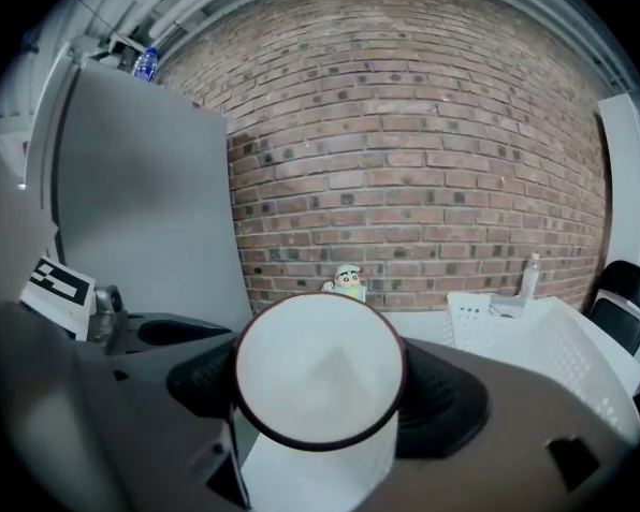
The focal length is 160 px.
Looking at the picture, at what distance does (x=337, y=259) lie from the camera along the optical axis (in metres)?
0.55

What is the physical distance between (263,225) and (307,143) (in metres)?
0.33

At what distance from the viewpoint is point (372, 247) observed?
51.5 cm

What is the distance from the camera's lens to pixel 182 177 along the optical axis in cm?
32.5

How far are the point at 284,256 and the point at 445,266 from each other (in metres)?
0.57

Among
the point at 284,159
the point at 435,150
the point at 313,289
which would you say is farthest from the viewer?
the point at 313,289

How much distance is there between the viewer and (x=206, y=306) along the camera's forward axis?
41.1 cm

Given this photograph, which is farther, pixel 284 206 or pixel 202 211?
pixel 284 206

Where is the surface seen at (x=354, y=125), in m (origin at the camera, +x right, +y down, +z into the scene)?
(0.107, -0.409, 0.422)

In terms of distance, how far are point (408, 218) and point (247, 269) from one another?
64.2 centimetres

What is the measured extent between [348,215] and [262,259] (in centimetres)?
36.9

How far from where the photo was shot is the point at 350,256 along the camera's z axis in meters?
0.54

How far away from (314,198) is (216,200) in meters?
0.32

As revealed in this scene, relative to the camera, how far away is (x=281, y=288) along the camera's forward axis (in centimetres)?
64.0

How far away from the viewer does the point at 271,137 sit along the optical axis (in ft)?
1.61

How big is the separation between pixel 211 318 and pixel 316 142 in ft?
2.10

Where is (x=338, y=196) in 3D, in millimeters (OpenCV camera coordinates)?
(59, -188, 497)

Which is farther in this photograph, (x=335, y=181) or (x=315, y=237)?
(x=315, y=237)

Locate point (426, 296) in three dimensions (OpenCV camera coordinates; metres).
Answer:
(0.383, 0.146, 0.509)

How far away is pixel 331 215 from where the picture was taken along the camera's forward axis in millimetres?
519

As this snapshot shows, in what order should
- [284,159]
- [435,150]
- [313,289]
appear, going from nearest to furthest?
[435,150] → [284,159] → [313,289]

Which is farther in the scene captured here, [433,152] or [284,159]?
[284,159]

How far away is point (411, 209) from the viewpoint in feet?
1.49
